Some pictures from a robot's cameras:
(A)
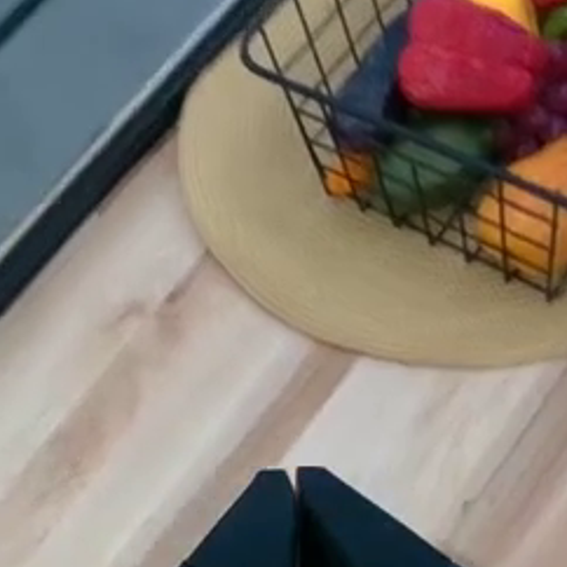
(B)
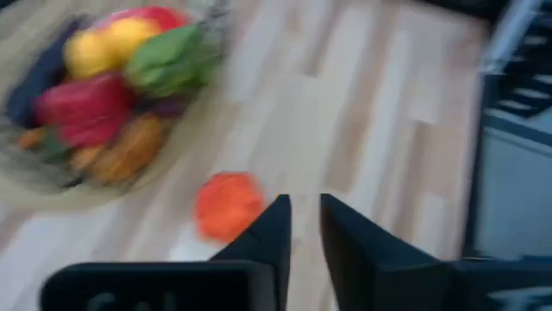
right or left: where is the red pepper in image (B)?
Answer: left
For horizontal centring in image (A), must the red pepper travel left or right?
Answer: left
